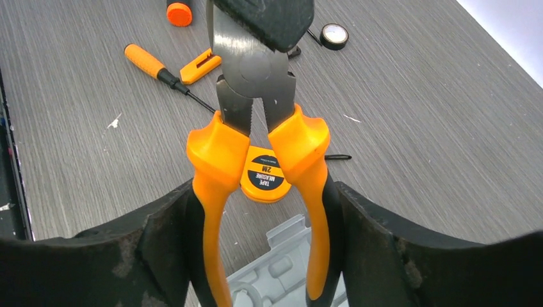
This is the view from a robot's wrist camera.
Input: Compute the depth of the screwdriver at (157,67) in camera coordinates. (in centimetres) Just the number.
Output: 33.7
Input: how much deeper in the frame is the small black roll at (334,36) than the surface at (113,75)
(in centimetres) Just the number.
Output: 6.0
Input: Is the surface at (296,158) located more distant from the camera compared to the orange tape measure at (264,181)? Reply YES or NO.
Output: NO.
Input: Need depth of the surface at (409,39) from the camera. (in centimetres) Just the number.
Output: 44.3
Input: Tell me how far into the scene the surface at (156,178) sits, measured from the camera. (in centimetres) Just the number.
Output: 30.2
